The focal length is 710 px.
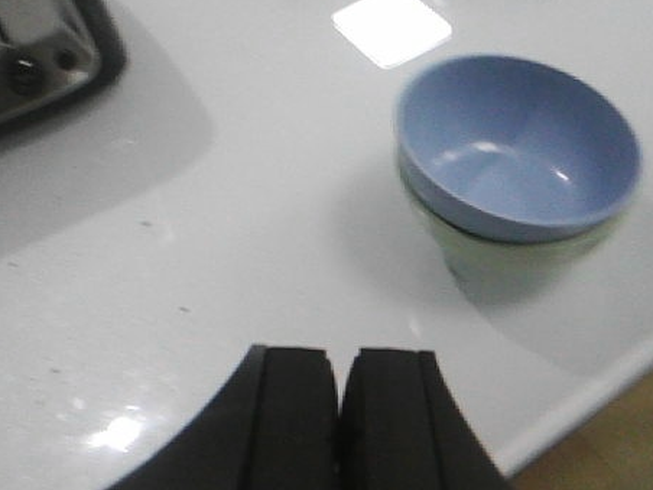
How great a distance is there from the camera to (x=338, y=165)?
1.592 ft

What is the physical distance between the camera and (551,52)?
53.8 centimetres

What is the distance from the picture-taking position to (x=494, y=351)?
384 mm

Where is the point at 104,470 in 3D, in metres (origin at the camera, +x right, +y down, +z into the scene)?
(-0.113, 0.115, 0.368)

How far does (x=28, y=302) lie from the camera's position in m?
0.44

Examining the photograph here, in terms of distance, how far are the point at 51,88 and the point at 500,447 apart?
38.5 cm

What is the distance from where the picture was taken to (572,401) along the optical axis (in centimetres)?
36.5

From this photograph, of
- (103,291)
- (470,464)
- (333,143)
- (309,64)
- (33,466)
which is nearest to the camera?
(470,464)

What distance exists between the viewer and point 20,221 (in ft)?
1.58

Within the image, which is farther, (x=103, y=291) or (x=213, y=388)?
(x=103, y=291)

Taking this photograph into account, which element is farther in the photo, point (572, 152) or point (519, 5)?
point (519, 5)

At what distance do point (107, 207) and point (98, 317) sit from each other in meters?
0.09

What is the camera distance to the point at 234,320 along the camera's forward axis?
41.5cm

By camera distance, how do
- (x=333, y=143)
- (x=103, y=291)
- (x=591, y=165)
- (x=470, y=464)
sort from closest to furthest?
(x=470, y=464), (x=591, y=165), (x=103, y=291), (x=333, y=143)

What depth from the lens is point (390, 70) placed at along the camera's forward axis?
1.789 feet

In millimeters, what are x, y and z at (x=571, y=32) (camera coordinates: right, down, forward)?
(191, -166, 550)

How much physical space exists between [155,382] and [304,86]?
258 millimetres

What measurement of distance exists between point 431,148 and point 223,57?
229 millimetres

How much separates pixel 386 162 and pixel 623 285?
6.73 inches

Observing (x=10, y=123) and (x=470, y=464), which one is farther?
(x=10, y=123)

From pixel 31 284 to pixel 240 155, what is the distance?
0.16 meters

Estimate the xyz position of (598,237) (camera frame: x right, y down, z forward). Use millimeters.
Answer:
(139, -4, 359)

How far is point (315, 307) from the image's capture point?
0.41 metres
